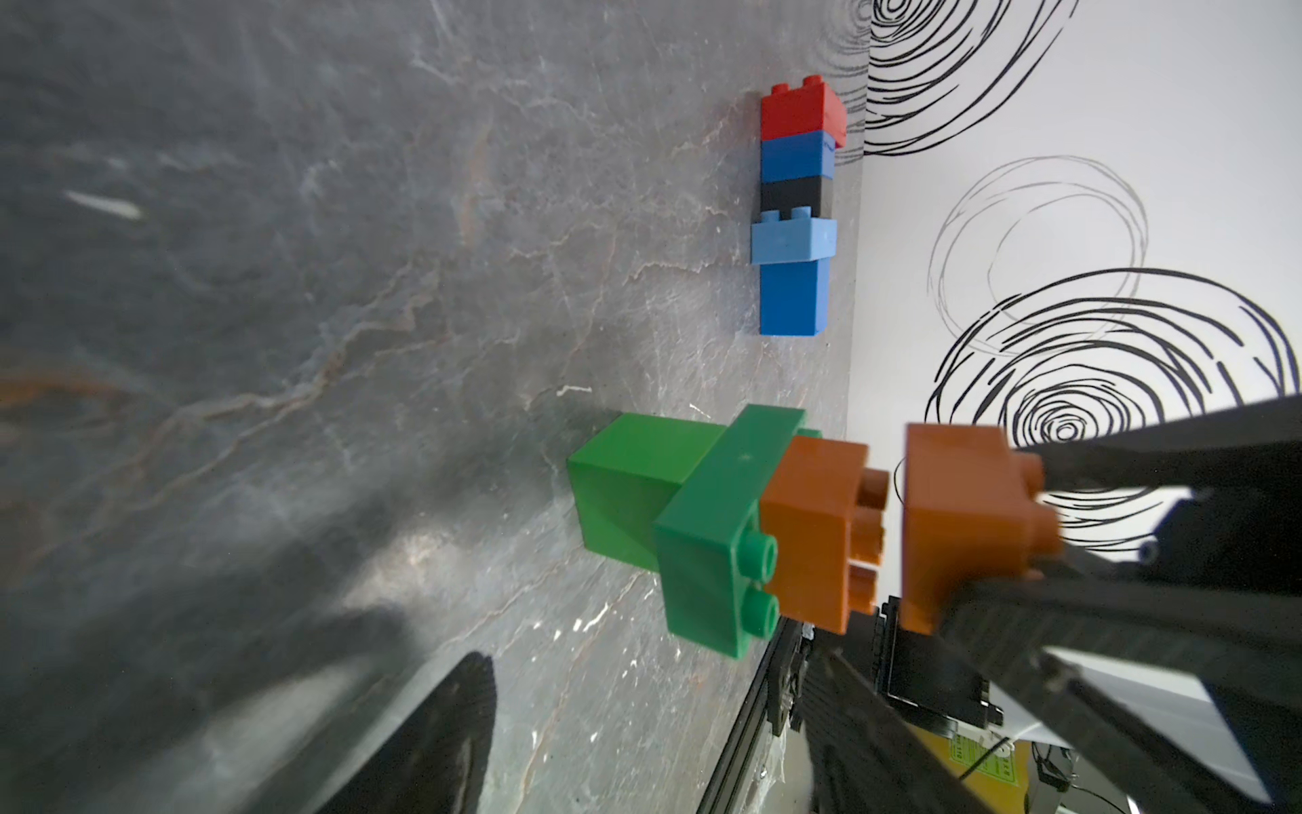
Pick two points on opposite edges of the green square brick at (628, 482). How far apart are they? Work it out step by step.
Actual size ≈ 4.4 cm
Edge pixels: (595, 551), (660, 417)
Size in pixels = √((660 − 595)² + (551 − 417)²) = 149 px
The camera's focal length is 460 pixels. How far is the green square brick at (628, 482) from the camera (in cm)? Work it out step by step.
Distance = focal length × actual size ÷ size in pixels = 460 × 4.4 ÷ 149 = 13.6 cm
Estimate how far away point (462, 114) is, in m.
0.094
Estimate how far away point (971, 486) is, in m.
0.088
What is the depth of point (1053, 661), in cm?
8.3
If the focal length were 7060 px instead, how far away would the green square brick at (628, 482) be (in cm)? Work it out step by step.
Distance = focal length × actual size ÷ size in pixels = 7060 × 4.4 ÷ 149 = 208.5 cm
